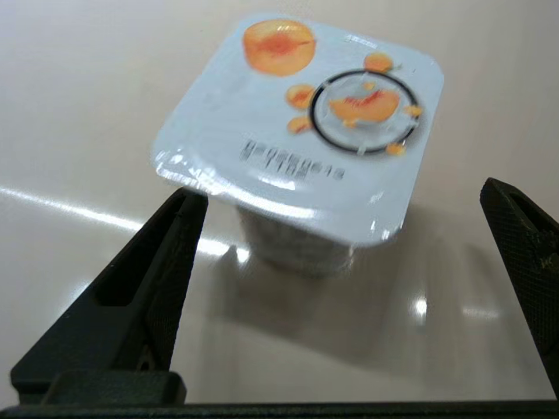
**Question:** Given 30 cm, is the surface at (258, 268) nearer the camera than that?
**Answer:** yes

**Question:** I want to know how far the cup located at (302, 116) is from the camera. Report lengths in cm. Answer in a sentence.
**Answer:** The cup located at (302, 116) has a depth from the camera of 10 cm.

